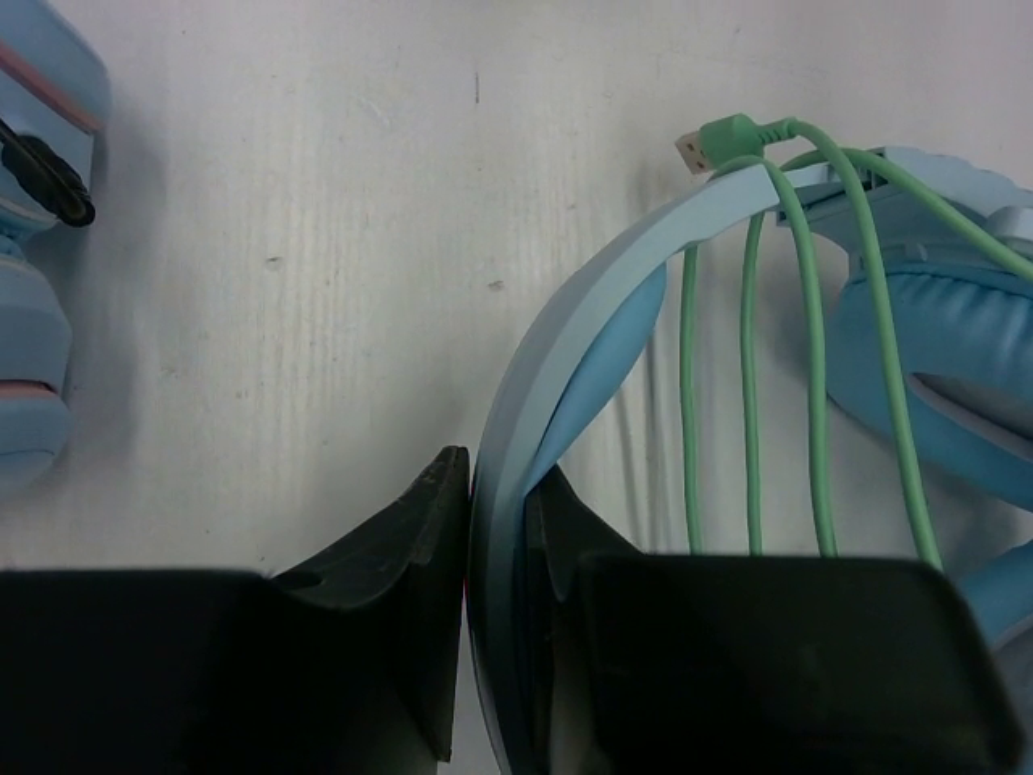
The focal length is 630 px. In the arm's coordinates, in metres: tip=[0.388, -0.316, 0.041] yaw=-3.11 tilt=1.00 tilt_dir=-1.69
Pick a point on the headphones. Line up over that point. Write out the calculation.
Headphones: at (55, 92)
Going straight down, the gripper lands at: (496, 464)
Offset right in the picture ≈ -0.087 m
Offset up in the picture ≈ 0.070 m
Picture right, in the arm's axes = (cos(yaw), sin(yaw)) = (cos(-3.11), sin(-3.11)) = (-1.000, -0.032)
Picture up, in the arm's axes = (-sin(yaw), cos(yaw)) = (0.032, -1.000)
Move = offset right · picture right + offset up · picture up = -0.087 · (-1.000, -0.032) + 0.070 · (0.032, -1.000) = (0.089, -0.067) m
New position = tip + move = (0.388, -0.316) + (0.089, -0.067) = (0.477, -0.383) m
Distance to move = √(0.089² + (-0.067)²) = 0.111 m
Lined up to begin with (within 0.02 m)? 0.111 ≥ 0.02, so no
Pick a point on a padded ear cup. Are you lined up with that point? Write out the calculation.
Padded ear cup: at (962, 318)
Going straight down, the gripper lands at: (496, 464)
Offset right in the picture ≈ 0.107 m
Offset up in the picture ≈ 0.034 m
Picture right, in the arm's axes = (cos(yaw), sin(yaw)) = (cos(-3.11), sin(-3.11)) = (-1.000, -0.032)
Picture up, in the arm's axes = (-sin(yaw), cos(yaw)) = (0.032, -1.000)
Move = offset right · picture right + offset up · picture up = 0.107 · (-1.000, -0.032) + 0.034 · (0.032, -1.000) = (-0.106, -0.037) m
New position = tip + move = (0.388, -0.316) + (-0.106, -0.037) = (0.282, -0.353) m
Distance to move = √((-0.106)² + (-0.037)²) = 0.112 m
Lined up (within 0.02 m)? 0.112 ≥ 0.02, so no
